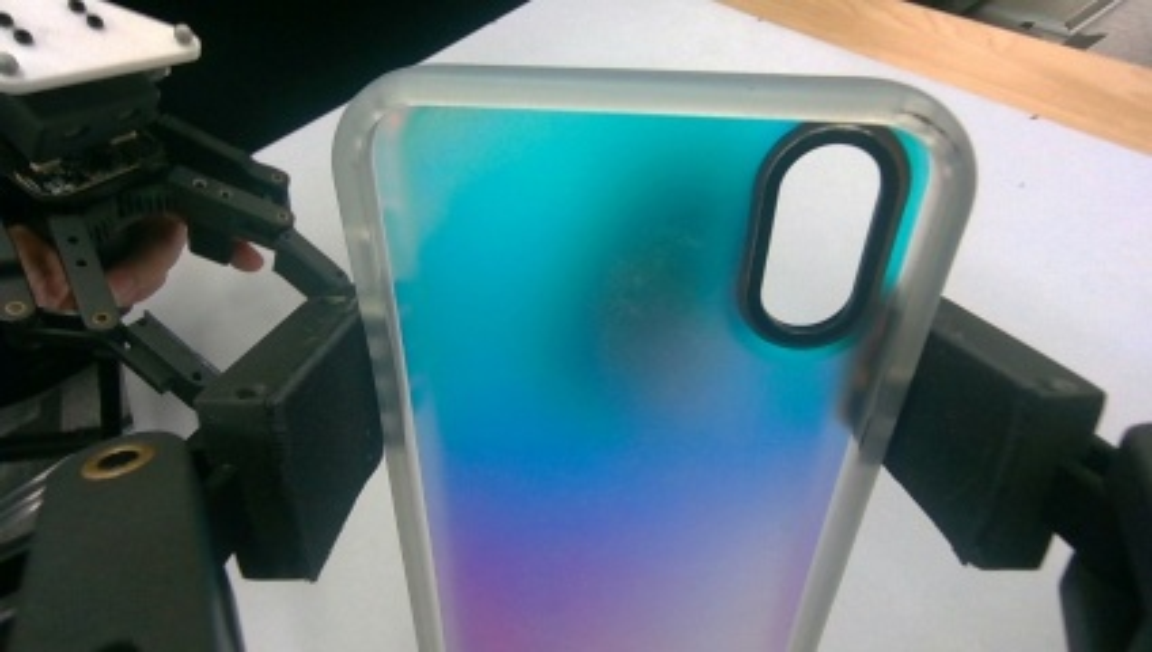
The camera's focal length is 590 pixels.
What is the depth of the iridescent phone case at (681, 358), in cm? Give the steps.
Actual size ~ 6.8 cm
Edge pixels: (370, 358), (916, 358)
Size in the image = 916 - 370 = 546 px
Depth = focal length * actual size / size in the image = 590 * 6.8 / 546 = 7.3 cm
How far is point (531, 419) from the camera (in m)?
0.077
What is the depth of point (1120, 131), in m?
0.330
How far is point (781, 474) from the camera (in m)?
0.078
